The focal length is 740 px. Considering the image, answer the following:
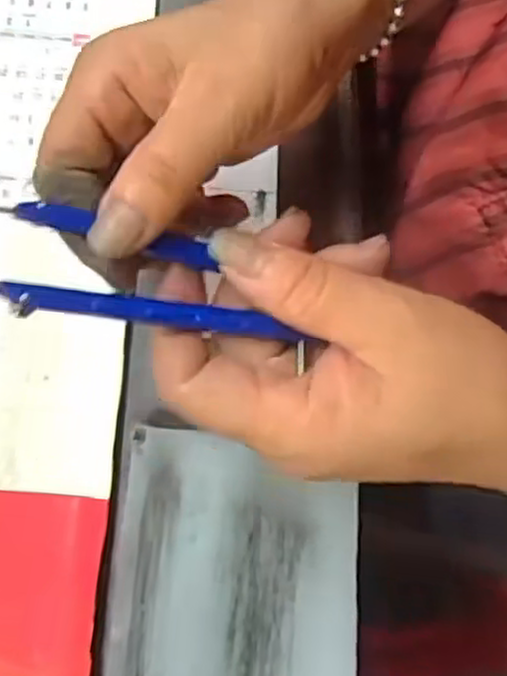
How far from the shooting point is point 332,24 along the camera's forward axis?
233 millimetres

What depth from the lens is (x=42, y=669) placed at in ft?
0.999

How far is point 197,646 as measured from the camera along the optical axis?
12.10 inches

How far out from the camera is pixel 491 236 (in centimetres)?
28.5

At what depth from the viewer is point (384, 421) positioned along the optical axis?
0.218m

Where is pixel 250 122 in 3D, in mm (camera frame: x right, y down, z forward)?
(-1, -66, 218)

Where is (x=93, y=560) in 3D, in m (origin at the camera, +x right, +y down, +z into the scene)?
(-0.063, 0.083, 0.308)

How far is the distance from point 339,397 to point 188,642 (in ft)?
0.451

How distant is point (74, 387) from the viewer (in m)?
0.317

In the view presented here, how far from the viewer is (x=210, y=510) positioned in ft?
1.021

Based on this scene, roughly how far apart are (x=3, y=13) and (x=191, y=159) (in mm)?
182

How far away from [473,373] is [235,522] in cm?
12.6

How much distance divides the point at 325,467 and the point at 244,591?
4.18 inches

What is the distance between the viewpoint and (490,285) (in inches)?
11.47

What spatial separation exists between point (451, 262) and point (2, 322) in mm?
188

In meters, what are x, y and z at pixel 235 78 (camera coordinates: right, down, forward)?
(-0.005, -0.079, 0.216)

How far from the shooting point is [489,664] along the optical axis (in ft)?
2.615

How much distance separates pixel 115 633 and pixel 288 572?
0.069 meters
